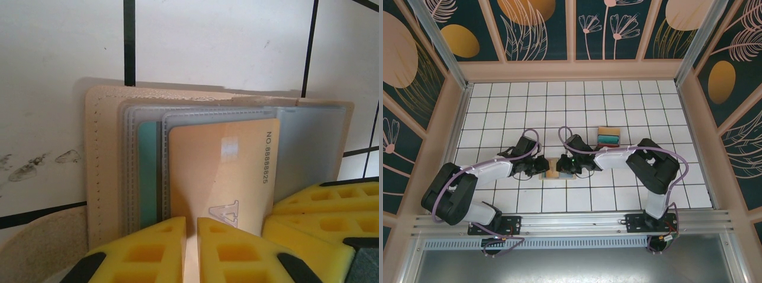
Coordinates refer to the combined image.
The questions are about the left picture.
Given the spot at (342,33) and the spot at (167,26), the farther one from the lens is the spot at (342,33).
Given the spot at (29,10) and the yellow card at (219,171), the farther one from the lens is the yellow card at (219,171).
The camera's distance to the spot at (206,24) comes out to 3.6 inches.
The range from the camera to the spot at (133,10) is 3.0 inches.
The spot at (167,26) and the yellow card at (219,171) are 2.3 inches apart.
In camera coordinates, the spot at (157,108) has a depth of 3.3 inches.
